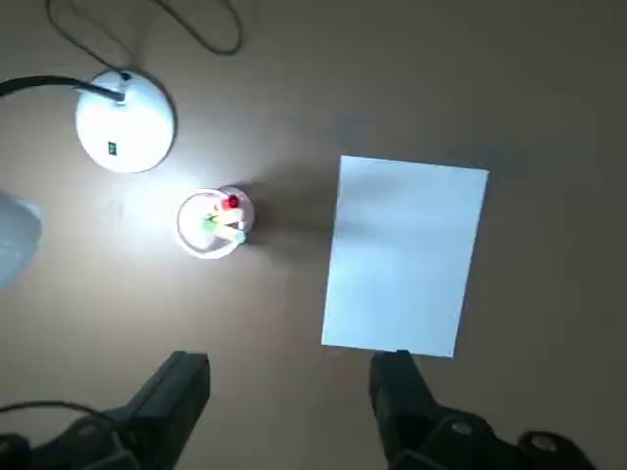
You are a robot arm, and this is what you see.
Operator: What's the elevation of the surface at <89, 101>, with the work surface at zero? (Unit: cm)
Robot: ~1.7 centimetres
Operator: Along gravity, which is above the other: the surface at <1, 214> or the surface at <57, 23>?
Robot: The surface at <1, 214>
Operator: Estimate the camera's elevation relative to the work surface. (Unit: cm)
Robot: ~55.8 centimetres
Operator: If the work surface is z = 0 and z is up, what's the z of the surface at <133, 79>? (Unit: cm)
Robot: ~1.5 centimetres
